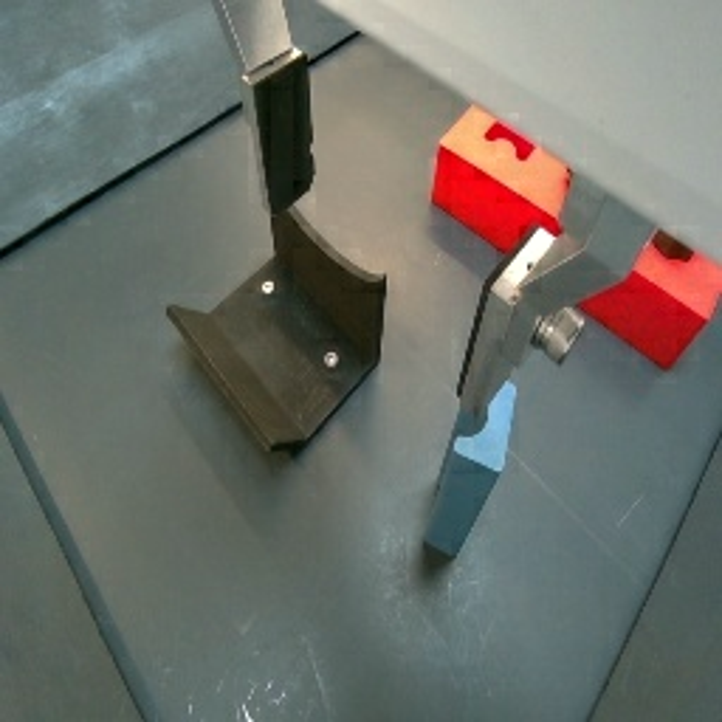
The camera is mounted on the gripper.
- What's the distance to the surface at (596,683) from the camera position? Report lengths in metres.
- around 0.252 meters
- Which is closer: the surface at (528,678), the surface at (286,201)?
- the surface at (286,201)
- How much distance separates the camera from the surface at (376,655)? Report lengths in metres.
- around 0.257 meters
